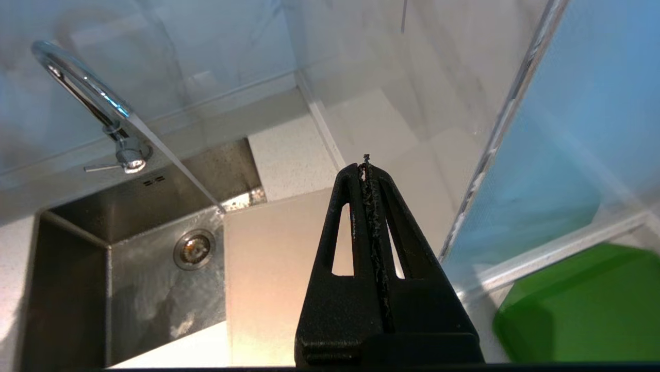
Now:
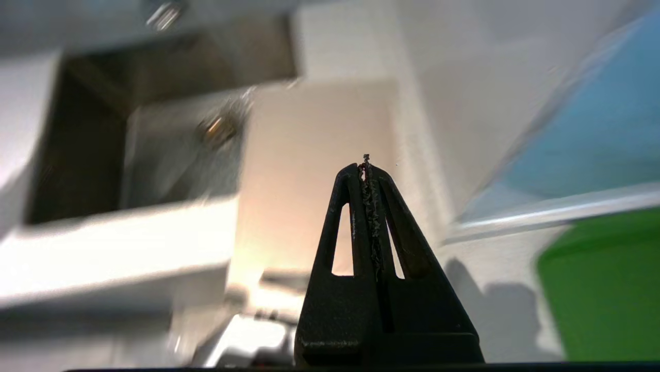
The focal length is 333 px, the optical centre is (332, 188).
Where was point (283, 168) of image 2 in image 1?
[262, 282]
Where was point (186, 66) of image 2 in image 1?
[158, 196]
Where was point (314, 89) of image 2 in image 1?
[277, 203]
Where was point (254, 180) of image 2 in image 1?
[238, 298]
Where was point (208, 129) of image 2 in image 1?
[185, 247]
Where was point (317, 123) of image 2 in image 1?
[285, 235]
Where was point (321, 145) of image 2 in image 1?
[292, 254]
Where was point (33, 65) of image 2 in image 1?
[10, 223]
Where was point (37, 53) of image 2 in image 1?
[13, 212]
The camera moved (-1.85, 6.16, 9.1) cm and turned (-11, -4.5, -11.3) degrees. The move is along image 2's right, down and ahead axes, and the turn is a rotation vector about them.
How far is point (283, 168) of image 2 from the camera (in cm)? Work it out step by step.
Match in image 1: (262, 282)
Lens distortion: small
Without the rotation = (262, 282) rotated by (11, 4.5, 11.3) degrees = (280, 203)
Shift in y = 203 - 168 = 35 px
Pixels from centre = 203 - 188 = 15 px
Depth = (focal length * move down - pixels from centre * move ahead) / shift = (333 * 6.16 - 15 * 9.1) / 35 = (2051.28 - 136.5) / 35 = 1914.78 / 35 = 54.7 cm
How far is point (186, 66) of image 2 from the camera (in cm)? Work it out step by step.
Match in image 1: (158, 196)
Lens distortion: small
Without the rotation = (158, 196) rotated by (11, 4.5, 11.3) degrees = (194, 101)
Shift in y = 101 - 66 = 35 px
Pixels from centre = 101 - 188 = -87 px
Depth = (focal length * move down - pixels from centre * move ahead) / shift = (333 * 6.16 - (-87) * 9.1) / 35 = (2051.28 - (-791.7)) / 35 = 2842.98 / 35 = 81.2 cm
